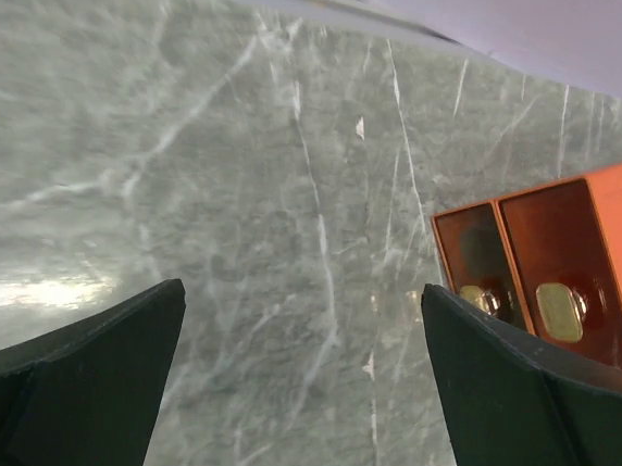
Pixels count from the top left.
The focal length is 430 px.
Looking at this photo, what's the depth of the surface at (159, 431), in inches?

approx. 10.8 in

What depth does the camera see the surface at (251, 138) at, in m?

approx. 0.326 m

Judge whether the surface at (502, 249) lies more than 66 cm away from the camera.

no

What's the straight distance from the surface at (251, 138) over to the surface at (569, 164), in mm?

approx. 358 mm

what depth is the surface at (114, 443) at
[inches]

approx. 4.0 in

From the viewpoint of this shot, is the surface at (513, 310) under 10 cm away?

no

